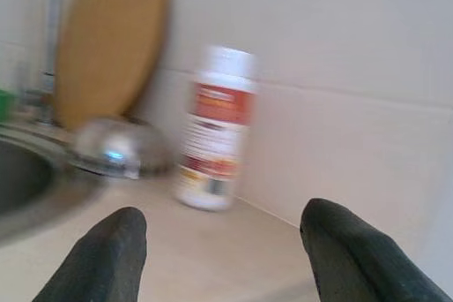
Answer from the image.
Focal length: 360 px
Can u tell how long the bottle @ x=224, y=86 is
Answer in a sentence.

Tip to tip, the bottle @ x=224, y=86 measures about 0.138 m.

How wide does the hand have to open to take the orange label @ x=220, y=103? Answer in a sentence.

The width of the orange label @ x=220, y=103 is 0.027 m.

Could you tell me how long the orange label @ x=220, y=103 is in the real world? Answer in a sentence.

The estimate for the length of the orange label @ x=220, y=103 is 0.048 m.

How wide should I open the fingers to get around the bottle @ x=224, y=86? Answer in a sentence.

In reality, the bottle @ x=224, y=86 is 0.052 m wide.

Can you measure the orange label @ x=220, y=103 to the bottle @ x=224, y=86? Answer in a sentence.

The bottle @ x=224, y=86 lies at a distance from the orange label @ x=220, y=103 of about 0.015 m.

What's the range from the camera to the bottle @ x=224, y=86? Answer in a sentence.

The bottle @ x=224, y=86 sits 0.298 m from the camera.

